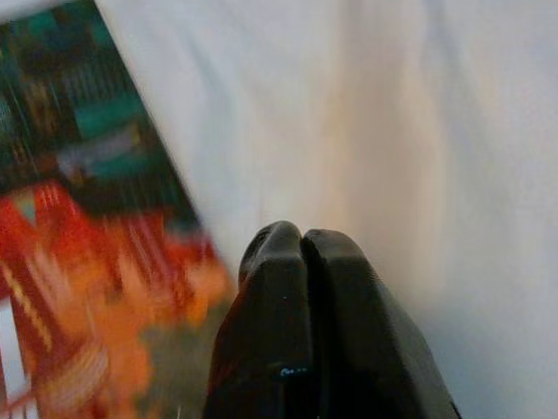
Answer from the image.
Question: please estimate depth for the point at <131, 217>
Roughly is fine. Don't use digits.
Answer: one hundred twenty-one millimetres

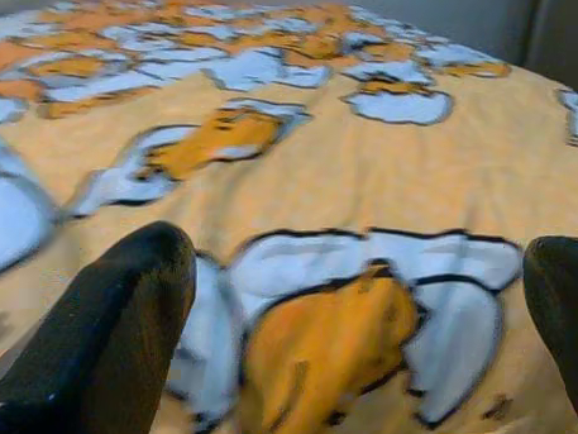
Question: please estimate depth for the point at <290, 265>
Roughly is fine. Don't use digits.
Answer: three hundred seventy-two millimetres

